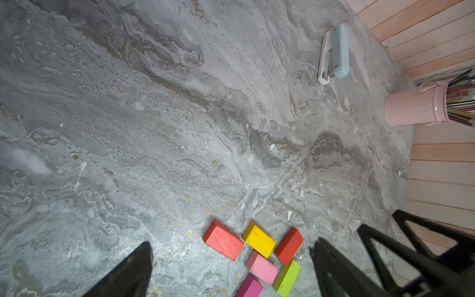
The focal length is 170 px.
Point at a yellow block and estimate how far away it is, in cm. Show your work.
Location: (256, 238)
Opposite edges: (252, 247), (264, 233)
Size in pixels = √((264 − 252)² + (247 − 233)²) = 18 px
True size ≈ 2.9 cm
Depth = focal length × true size ÷ size in pixels = 170 × 2.9 ÷ 18 = 27.4 cm
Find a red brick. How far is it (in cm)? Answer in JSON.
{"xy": [218, 237], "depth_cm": 24.2}
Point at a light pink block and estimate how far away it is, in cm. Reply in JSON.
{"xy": [259, 266], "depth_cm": 27.7}
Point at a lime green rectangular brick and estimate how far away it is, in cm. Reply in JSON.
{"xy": [287, 274], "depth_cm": 30.5}
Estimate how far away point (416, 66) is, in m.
0.55
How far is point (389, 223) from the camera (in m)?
0.52
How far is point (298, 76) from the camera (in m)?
0.33
